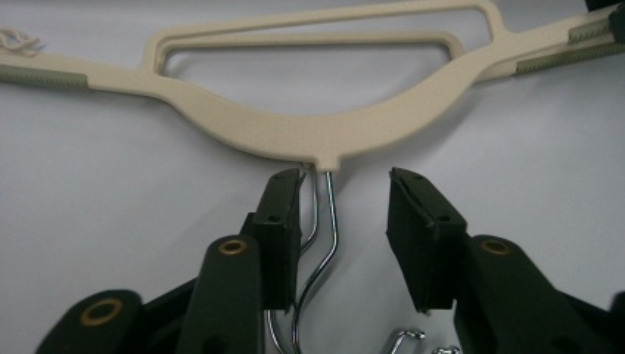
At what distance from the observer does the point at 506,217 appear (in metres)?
0.124

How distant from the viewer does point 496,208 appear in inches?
4.93

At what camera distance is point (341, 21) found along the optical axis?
168 millimetres

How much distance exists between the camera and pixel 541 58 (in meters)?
0.154

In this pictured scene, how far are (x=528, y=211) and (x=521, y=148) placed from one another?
30mm

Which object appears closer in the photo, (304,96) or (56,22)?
(304,96)

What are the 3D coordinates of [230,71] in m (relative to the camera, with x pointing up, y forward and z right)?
(0.051, 0.156, -0.040)

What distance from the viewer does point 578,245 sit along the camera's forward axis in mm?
119

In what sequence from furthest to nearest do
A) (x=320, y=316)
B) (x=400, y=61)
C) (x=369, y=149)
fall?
1. (x=400, y=61)
2. (x=369, y=149)
3. (x=320, y=316)

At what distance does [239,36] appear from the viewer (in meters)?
0.165

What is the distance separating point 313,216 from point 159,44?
0.120 m

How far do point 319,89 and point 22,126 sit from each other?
0.134 metres

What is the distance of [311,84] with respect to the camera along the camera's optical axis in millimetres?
153

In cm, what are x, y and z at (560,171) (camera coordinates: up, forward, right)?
(0.2, 13.2, 10.5)

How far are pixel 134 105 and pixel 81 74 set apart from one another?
0.033m

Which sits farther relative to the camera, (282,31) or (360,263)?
(282,31)

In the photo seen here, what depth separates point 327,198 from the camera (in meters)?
0.126

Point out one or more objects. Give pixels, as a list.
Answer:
- wire hook [333,223]
